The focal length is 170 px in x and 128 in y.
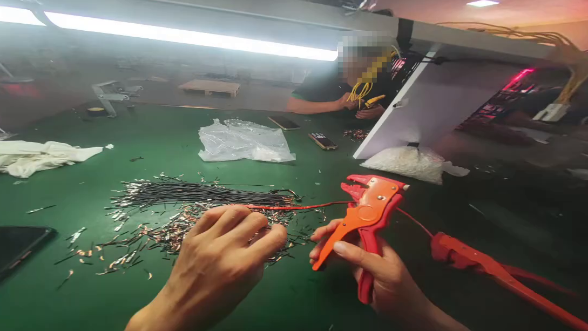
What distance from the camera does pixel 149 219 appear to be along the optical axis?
0.26 metres

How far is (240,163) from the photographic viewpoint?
1.415 ft

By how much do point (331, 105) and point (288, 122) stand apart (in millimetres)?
232

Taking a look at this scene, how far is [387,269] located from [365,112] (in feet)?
2.62

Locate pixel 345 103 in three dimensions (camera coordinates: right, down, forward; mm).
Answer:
(217, -361, 763)

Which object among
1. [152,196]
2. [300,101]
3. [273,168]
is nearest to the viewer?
[152,196]

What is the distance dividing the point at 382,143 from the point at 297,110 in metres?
0.50

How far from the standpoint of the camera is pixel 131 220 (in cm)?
25.4

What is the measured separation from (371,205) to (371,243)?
0.175ft

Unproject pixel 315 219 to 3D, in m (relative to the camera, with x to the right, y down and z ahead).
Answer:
(0.039, 0.134, 0.329)

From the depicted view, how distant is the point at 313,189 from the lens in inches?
15.87

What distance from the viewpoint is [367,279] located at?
186 mm

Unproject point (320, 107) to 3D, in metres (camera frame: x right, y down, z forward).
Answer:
(0.121, -0.371, 0.821)

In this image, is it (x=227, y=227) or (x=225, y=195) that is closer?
(x=227, y=227)

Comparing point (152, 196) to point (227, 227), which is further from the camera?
point (152, 196)

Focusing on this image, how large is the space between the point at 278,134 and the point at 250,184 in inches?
11.44

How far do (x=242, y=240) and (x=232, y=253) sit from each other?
0.01m

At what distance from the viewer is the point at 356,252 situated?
0.18m

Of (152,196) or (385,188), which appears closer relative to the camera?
(385,188)

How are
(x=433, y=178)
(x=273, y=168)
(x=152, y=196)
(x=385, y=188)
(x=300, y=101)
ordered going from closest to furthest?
(x=385, y=188), (x=152, y=196), (x=273, y=168), (x=433, y=178), (x=300, y=101)

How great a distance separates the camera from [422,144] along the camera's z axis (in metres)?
0.50

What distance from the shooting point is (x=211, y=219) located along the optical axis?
0.478ft

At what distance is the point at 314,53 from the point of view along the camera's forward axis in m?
0.21
